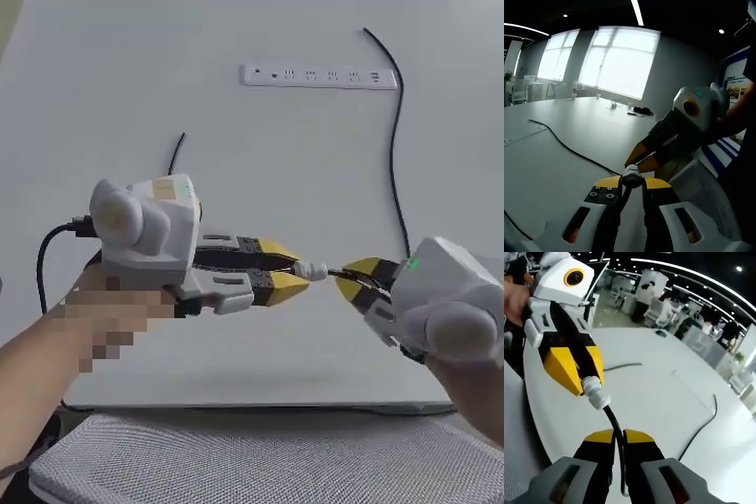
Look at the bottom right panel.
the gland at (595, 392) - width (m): 0.015
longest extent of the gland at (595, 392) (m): 0.031
